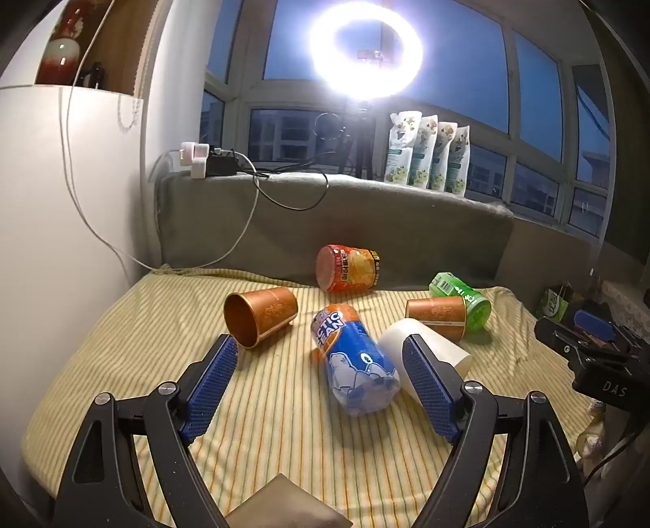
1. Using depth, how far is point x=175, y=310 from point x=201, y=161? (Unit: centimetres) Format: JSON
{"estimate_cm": 28.7}
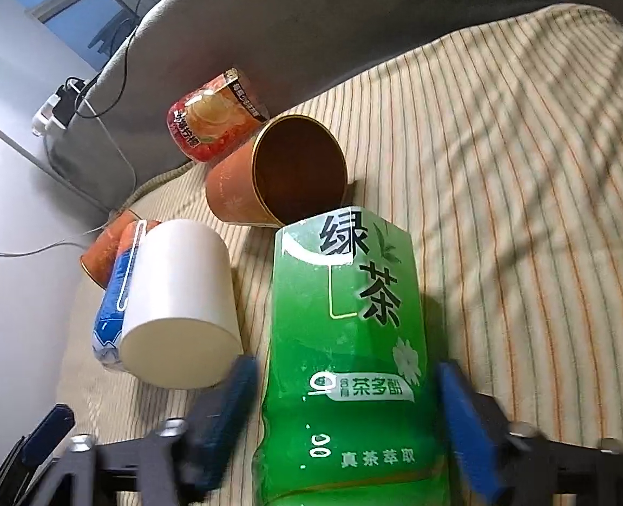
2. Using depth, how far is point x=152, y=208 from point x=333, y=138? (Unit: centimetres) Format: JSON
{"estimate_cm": 32.3}
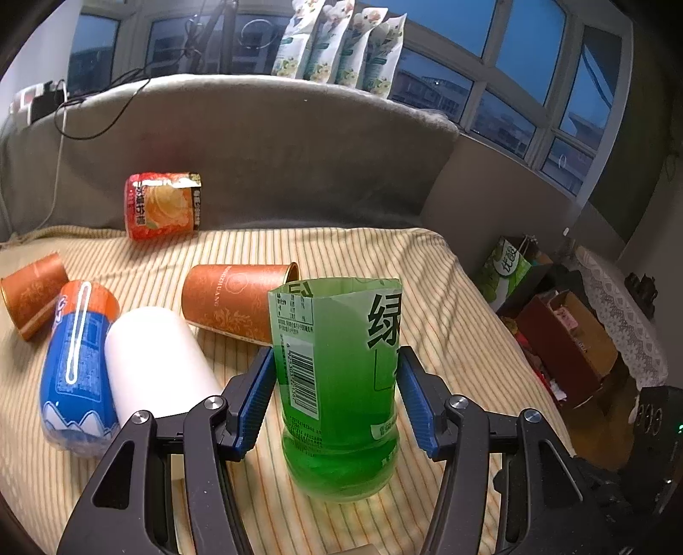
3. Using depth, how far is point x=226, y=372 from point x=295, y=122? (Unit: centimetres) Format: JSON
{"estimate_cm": 30.4}
